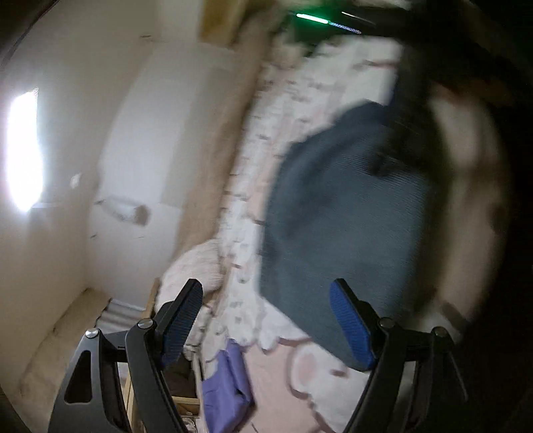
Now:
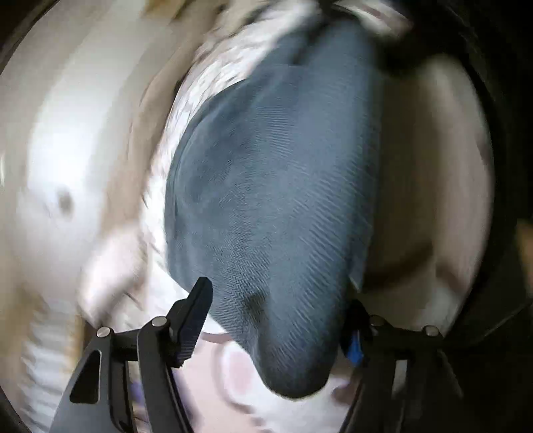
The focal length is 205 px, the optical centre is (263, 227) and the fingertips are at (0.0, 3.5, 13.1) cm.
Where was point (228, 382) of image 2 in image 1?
[295, 377]
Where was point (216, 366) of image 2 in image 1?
[288, 365]
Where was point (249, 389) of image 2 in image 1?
[312, 381]
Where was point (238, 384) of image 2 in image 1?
[303, 377]
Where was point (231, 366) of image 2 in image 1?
[301, 363]
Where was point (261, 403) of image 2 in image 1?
[318, 391]
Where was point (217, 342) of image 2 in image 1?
[291, 345]
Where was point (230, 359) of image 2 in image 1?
[302, 358]
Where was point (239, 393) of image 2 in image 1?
[302, 384]
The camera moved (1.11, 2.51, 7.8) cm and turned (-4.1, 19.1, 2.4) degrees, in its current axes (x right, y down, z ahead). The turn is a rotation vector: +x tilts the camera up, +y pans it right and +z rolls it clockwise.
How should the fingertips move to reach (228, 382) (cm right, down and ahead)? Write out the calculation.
Same point in image 1: (295, 377)
Lens distortion: large, but it has little effect on this depth
Without the rotation = (295, 377) rotated by (4.1, -19.1, -2.4) degrees = (232, 355)
Disparity in y = 355 - 382 = -27 px
Pixels from centre = 355 - 227 = 128 px
Depth = (focal length * move down - pixels from centre * move ahead) / disparity = (205 * 2.51 - 128 * 7.8) / (-27) = (514.55 - 998.4) / (-27) = -483.85 / (-27) = 17.9 cm
Right of the camera ≈ -4.0 cm
Down from the camera ≈ 17.4 cm
Offset = (right, down, depth) - fingertips = (-4.0, 17.4, 17.9) - (0.0, 3.5, 13.1) = (-4.0, 13.9, 4.8) cm
Between the fingers? no
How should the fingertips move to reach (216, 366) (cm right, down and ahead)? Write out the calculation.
Same point in image 1: (288, 365)
Lens distortion: large, but it has little effect on this depth
Without the rotation = (288, 365) rotated by (4.1, -19.1, -2.4) degrees = (225, 346)
Disparity in y = 346 - 366 = -20 px
Pixels from centre = 346 - 227 = 119 px
Depth = (focal length * move down - pixels from centre * move ahead) / disparity = (205 * 2.51 - 119 * 7.8) / (-20) = (514.55 - 928.2) / (-20) = -413.65 / (-20) = 20.7 cm
Right of the camera ≈ -5.9 cm
Down from the camera ≈ 17.3 cm
Offset = (right, down, depth) - fingertips = (-5.9, 17.3, 20.7) - (0.0, 3.5, 13.1) = (-5.9, 13.8, 7.6) cm
Between the fingers? no
